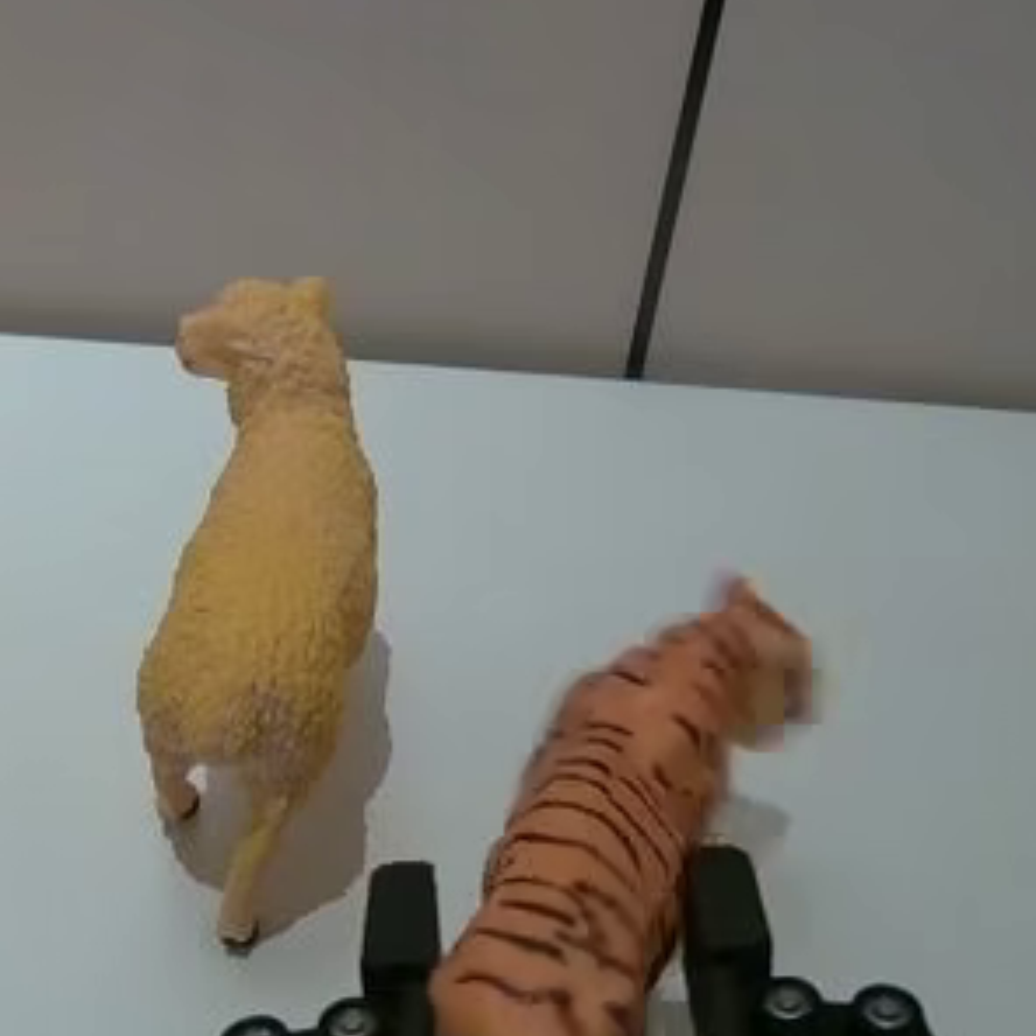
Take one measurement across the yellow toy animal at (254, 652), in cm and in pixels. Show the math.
True size ≈ 9.8 cm
Edge pixels: (222, 938), (298, 280)
Apparent size = √((298 - 222)² + (938 - 280)²) = 662 px
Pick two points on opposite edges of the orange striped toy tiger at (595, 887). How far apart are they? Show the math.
True size ≈ 2.3 cm
Edge pixels: (500, 845), (676, 923)
Apparent size = √((676 - 500)² + (923 - 845)²) = 193 px
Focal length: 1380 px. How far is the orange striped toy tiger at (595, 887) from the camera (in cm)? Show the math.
Depth = focal length × true size / apparent size = 1380 × 2.3 / 193 = 16.4 cm
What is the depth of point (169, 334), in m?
0.323
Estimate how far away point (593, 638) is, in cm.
26.3
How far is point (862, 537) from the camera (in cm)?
30.1
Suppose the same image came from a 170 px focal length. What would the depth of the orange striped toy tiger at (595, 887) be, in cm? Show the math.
Depth = focal length × true size / apparent size = 170 × 2.3 / 193 = 2.0 cm
